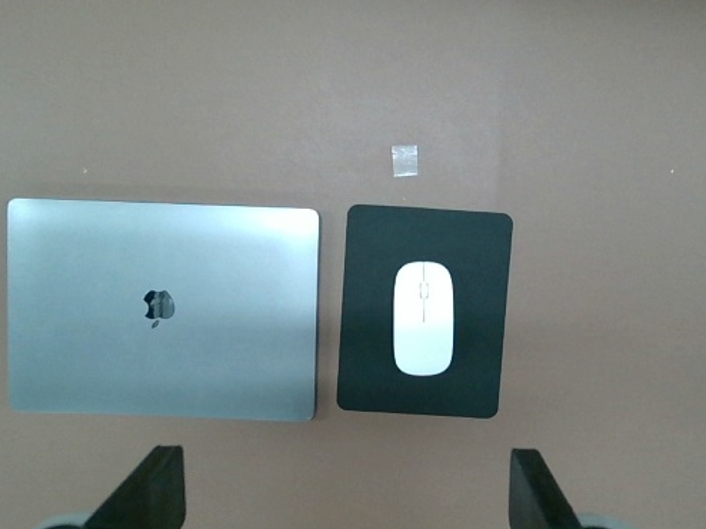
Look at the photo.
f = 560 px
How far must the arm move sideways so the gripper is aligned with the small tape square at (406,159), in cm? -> 3.2 centimeters to the right
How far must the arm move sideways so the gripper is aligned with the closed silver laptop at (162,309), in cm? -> 20.3 centimeters to the left
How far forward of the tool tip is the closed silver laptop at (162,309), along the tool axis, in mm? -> Approx. 367 millimeters
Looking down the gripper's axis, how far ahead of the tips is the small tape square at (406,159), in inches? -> Approx. 15.2 inches
